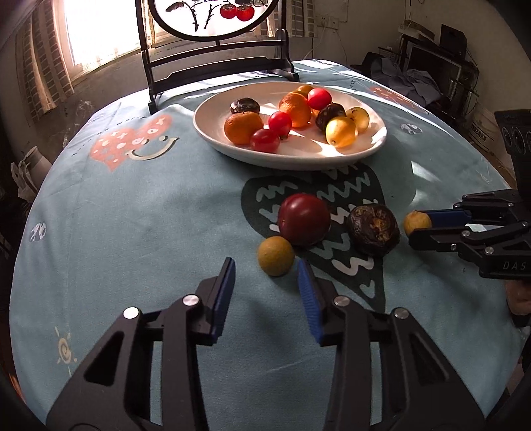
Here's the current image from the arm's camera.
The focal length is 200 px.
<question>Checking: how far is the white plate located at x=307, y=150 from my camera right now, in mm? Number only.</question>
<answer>222</answer>
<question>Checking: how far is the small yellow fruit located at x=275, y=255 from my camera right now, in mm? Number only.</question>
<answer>128</answer>
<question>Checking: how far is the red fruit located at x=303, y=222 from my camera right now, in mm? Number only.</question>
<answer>133</answer>
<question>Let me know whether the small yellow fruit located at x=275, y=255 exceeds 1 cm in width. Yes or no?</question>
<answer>Yes</answer>
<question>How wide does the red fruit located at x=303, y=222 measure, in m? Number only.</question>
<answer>0.038</answer>
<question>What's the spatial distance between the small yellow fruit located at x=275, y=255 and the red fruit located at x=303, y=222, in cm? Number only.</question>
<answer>2.8</answer>
